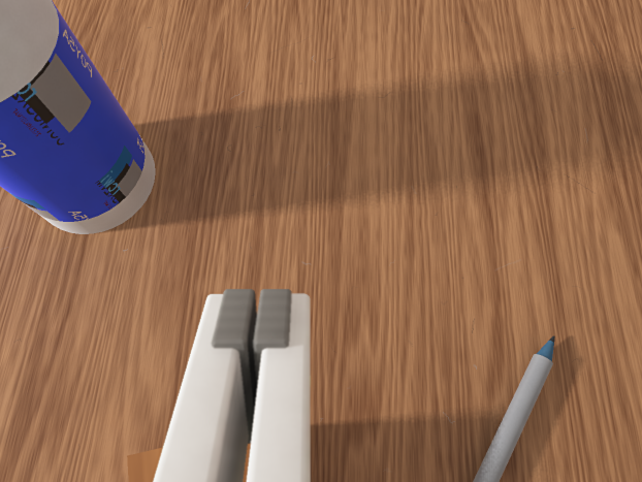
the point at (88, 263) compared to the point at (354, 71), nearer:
the point at (88, 263)
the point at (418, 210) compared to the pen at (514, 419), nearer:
the pen at (514, 419)
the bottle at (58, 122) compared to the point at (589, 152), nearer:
the bottle at (58, 122)
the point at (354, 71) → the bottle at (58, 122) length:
0.159 m
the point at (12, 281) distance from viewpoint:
0.228 m
